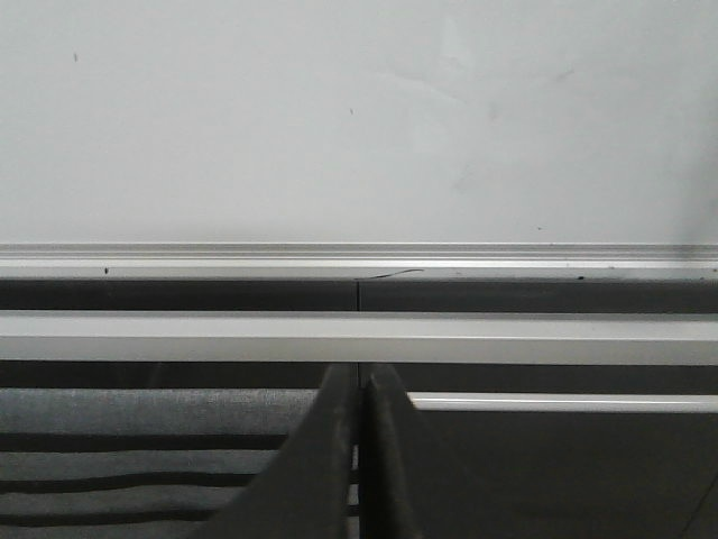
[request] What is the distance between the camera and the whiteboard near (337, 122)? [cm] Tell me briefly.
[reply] Its depth is about 21.1 cm.
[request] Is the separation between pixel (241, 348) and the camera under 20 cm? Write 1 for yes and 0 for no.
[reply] 0
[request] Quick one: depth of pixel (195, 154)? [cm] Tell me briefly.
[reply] 22.0 cm from the camera.
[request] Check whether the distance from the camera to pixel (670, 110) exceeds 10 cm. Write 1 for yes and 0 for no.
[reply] 1
